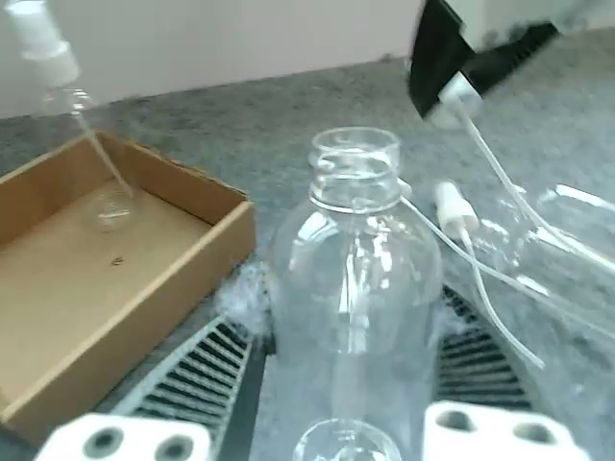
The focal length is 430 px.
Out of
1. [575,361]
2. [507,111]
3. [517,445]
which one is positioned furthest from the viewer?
[507,111]

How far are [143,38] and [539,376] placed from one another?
40.5cm

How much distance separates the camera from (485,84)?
0.641 ft

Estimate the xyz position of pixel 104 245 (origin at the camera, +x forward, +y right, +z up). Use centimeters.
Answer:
(29.3, -13.7, -1.0)

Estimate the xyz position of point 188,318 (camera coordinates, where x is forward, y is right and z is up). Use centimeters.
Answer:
(24.6, -6.7, -5.0)

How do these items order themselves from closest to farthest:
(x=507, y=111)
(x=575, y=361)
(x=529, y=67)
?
(x=575, y=361) → (x=507, y=111) → (x=529, y=67)

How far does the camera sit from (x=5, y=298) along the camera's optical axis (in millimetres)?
268

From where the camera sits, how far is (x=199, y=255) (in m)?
0.229

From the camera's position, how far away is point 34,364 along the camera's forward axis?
0.235 metres

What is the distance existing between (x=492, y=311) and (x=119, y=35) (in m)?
0.379

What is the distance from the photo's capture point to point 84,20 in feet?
1.231

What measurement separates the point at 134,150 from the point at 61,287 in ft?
0.339

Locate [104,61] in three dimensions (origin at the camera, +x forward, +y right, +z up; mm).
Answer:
(403, -188, 155)

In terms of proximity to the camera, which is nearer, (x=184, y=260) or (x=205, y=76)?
(x=184, y=260)

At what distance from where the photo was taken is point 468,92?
0.196m

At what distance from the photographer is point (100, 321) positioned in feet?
0.825

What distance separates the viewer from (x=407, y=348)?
103 millimetres

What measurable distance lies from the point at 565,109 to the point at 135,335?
1.224ft

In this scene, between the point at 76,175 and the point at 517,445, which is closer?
the point at 517,445

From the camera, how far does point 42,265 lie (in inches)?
11.23

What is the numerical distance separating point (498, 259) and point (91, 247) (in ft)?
0.861

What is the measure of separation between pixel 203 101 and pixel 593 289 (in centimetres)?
35.4

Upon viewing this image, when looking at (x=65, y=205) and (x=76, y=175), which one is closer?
(x=76, y=175)
